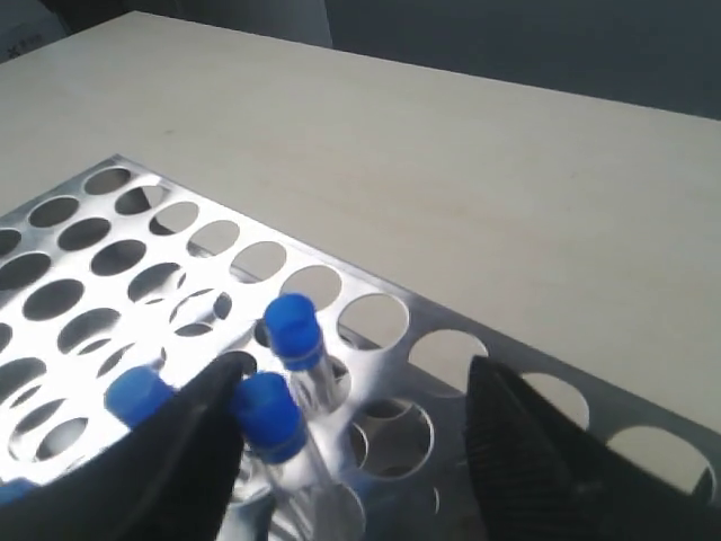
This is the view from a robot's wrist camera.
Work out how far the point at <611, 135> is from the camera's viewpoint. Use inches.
14.7

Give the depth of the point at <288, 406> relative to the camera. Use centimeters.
11.2

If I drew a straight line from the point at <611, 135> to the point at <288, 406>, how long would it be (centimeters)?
33.7

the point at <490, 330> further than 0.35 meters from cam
Nope

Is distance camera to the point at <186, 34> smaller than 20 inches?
Nope

